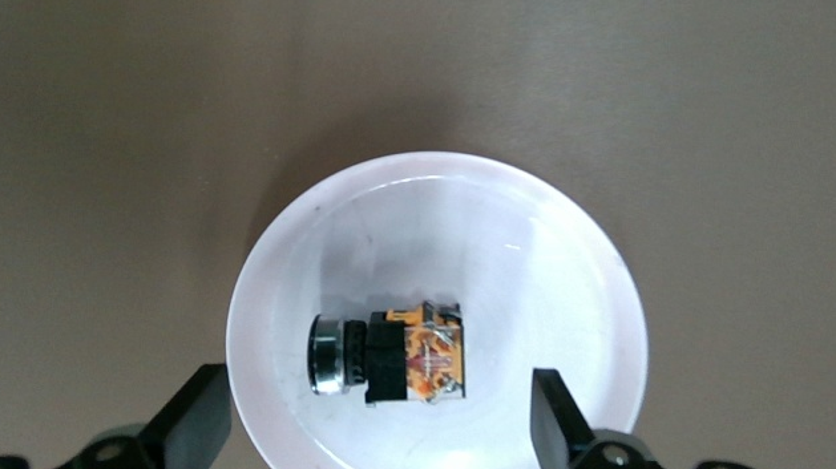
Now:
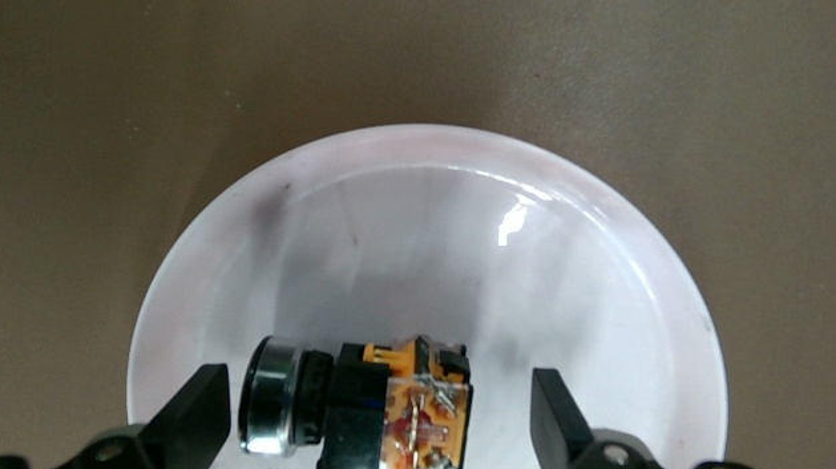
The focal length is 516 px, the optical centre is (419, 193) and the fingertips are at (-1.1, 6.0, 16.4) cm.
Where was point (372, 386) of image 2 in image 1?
[395, 336]
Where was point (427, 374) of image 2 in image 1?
[431, 321]
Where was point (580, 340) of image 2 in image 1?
[538, 289]
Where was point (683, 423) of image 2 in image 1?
[621, 338]
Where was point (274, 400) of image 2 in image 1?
[331, 354]
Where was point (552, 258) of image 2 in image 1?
[510, 233]
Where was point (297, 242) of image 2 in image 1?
[329, 246]
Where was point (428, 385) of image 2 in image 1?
[433, 329]
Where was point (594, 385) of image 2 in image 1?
[554, 318]
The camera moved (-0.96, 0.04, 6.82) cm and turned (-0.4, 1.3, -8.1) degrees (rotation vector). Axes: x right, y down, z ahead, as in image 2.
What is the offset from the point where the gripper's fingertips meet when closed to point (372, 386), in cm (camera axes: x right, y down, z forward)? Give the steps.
Match in image 1: (395, 336)
Lens distortion: small
With the camera's turn undone = (395, 336) rotated by (0.4, -1.3, 8.1) degrees = (364, 327)
Disparity in y = 327 - 386 = -59 px
Pixels from centre = 327 - 193 = 134 px
Depth = (focal length * move down - pixels from centre * move ahead) / disparity = (516 * 0.04 - 134 * 6.82) / (-59) = (20.64 - 913.88) / (-59) = -893.24 / (-59) = 15.1 cm
Right of the camera = (x - centre x) * depth / focal length = (372 - 419) * 15.1 / 516 = -1.4 cm
Down from the camera = (y - centre y) * depth / focal length = (386 - 193) * 15.1 / 516 = 5.6 cm
From the fingertips = (right, down, depth) - fingertips = (-1.4, 5.6, 15.1) - (-1.1, 6.0, 16.4) = (-0.3, -0.4, -1.3) cm
Between the fingers? yes
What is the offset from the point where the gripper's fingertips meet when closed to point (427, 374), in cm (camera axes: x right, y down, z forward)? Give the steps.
Match in image 1: (431, 321)
Lens distortion: small
With the camera's turn undone = (431, 321) rotated by (0.4, -1.3, 8.1) degrees = (401, 317)
Disparity in y = 317 - 374 = -57 px
Pixels from centre = 317 - 193 = 124 px
Depth = (focal length * move down - pixels from centre * move ahead) / disparity = (516 * 0.04 - 124 * 6.82) / (-57) = (20.64 - 845.68) / (-57) = -825.04 / (-57) = 14.5 cm
Right of the camera = (x - centre x) * depth / focal length = (427 - 419) * 14.5 / 516 = 0.2 cm
Down from the camera = (y - centre y) * depth / focal length = (374 - 193) * 14.5 / 516 = 5.1 cm
From the fingertips = (right, down, depth) - fingertips = (0.2, 5.1, 14.5) - (-1.1, 6.0, 16.4) = (1.3, -0.9, -1.9) cm
Between the fingers? maybe
